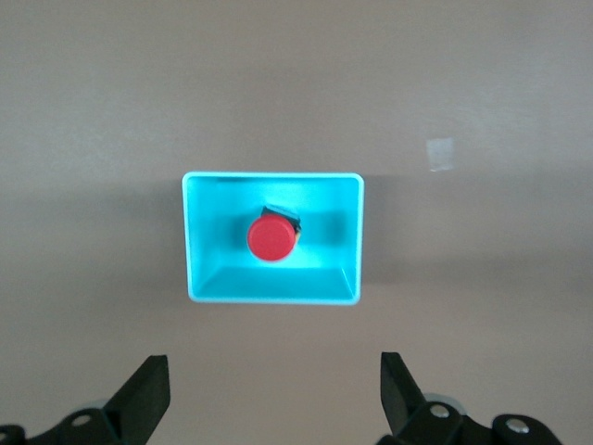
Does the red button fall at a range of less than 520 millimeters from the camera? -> Yes.
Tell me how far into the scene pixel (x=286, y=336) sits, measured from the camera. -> 386 millimeters.
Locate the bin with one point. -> (x=274, y=175)
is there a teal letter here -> No.
